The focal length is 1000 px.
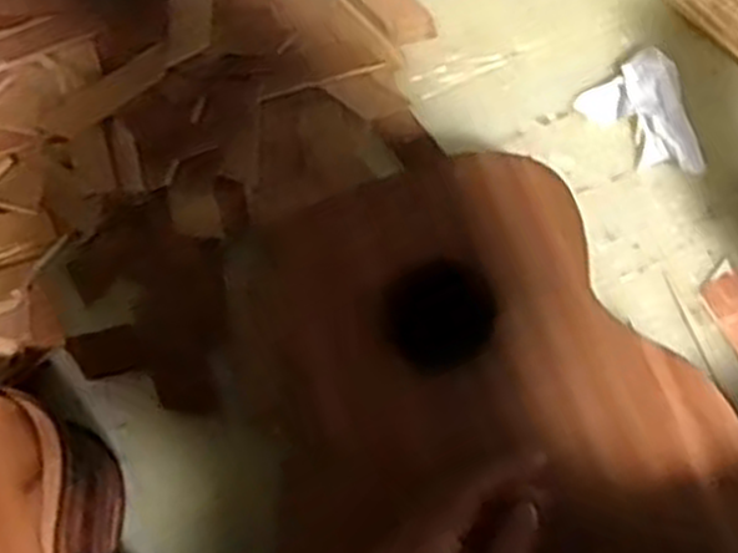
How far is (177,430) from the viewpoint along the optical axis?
68.3 centimetres

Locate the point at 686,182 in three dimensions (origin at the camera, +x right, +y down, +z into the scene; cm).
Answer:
(21.9, -6.4, 66.7)

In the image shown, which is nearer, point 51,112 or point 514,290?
point 514,290

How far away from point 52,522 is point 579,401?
0.923 feet

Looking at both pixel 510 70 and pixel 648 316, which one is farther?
pixel 510 70

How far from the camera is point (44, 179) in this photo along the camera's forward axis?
0.730 metres

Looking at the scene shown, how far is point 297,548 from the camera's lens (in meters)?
0.530

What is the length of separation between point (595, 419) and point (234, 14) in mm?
428

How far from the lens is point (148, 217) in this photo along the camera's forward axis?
71.0 centimetres

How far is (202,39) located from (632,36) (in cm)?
32.5

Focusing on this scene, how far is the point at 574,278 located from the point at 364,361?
4.98 inches

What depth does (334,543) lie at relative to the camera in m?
0.533

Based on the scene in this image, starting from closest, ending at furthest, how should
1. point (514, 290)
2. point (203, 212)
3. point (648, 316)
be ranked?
point (514, 290)
point (648, 316)
point (203, 212)

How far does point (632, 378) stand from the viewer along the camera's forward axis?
52.9 centimetres

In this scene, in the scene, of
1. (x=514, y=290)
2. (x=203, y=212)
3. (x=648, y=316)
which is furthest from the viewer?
(x=203, y=212)

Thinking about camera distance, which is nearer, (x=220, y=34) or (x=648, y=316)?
(x=648, y=316)

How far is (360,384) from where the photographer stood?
0.562 meters

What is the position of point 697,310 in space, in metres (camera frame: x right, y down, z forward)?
(0.216, 0.024, 0.642)

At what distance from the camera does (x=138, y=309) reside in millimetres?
706

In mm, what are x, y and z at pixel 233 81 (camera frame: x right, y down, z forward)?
(-98, -144, 743)

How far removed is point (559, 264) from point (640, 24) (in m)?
0.262

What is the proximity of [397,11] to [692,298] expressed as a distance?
1.008ft

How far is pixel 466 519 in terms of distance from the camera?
0.465 metres
